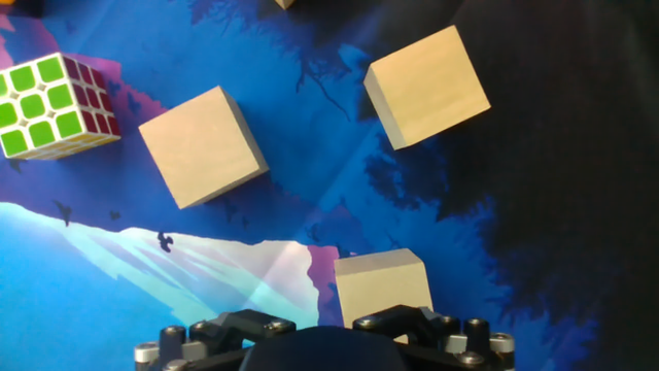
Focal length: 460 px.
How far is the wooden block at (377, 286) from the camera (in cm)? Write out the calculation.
True size ≈ 5.7 cm
Edges: (339, 294), (426, 277)
Size in pixels = √((426 − 339)² + (294 − 277)²) = 89 px
Distance from the camera = focal length × true size / size in pixels = 460 × 5.7 / 89 = 29.5 cm
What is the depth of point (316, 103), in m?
0.356
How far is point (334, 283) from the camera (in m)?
0.359
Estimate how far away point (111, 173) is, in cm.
35.3
